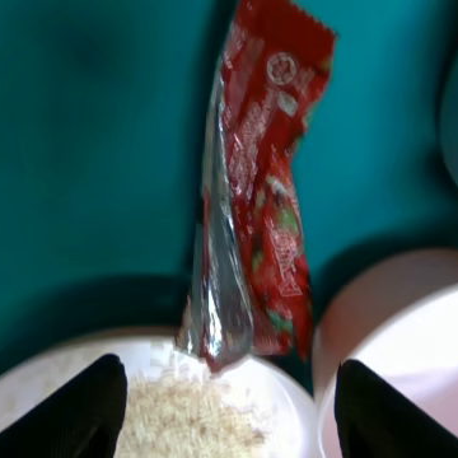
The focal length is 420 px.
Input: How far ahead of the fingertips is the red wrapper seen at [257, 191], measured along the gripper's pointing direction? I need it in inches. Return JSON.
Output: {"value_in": 2.4}
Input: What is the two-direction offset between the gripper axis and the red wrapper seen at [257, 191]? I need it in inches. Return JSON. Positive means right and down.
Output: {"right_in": 0.3, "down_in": -0.9}
